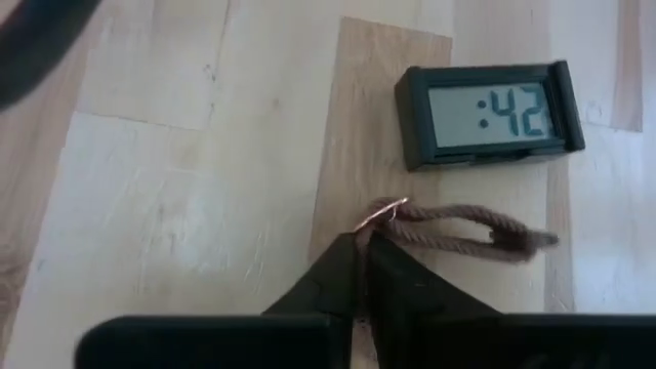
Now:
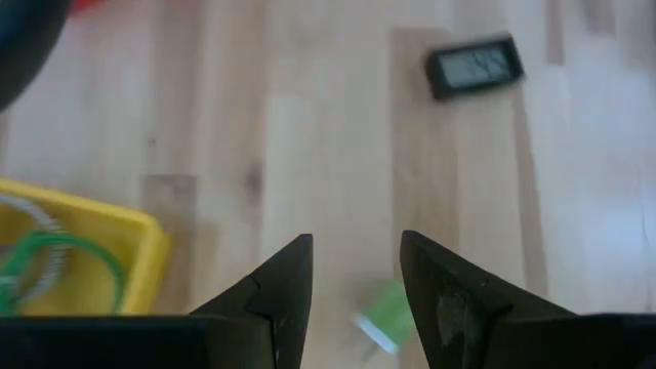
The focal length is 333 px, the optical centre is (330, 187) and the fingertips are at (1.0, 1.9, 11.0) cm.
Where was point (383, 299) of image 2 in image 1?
out of view
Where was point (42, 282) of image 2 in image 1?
out of view
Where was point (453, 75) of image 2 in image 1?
[446, 122]
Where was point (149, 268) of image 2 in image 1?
out of view
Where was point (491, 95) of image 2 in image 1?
[514, 171]
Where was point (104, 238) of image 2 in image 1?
out of view
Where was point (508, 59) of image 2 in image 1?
[557, 110]
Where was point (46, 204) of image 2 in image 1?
out of view
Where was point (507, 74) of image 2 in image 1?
[550, 136]
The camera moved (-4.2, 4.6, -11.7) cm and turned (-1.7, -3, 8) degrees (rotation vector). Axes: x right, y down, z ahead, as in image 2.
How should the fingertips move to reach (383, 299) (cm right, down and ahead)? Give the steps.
In image 1: out of view, so can't triangulate
Estimated depth ≈ 19.5 cm
Right of the camera = (x − centre x) × depth ÷ focal length = (383 − 330) × 19.5 ÷ 333 = 3.1 cm
Down from the camera = (y − centre y) × depth ÷ focal length = (299 − 187) × 19.5 ÷ 333 = 6.6 cm
From the fingertips = (right, down, depth) − fingertips = (3.1, 6.6, 19.5) − (1.0, 1.9, 11.0) = (2.1, 4.7, 8.5) cm
Between the fingers? no
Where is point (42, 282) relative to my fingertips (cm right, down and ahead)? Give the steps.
In image 1: out of view, so can't triangulate
Estimated depth ≈ 18.9 cm
Right of the camera ≈ -16.6 cm
Down from the camera ≈ 5.5 cm
From the fingertips = (right, down, depth) − fingertips = (-16.6, 5.5, 18.9) − (1.0, 1.9, 11.0) = (-17.6, 3.6, 7.9) cm
Between the fingers? no
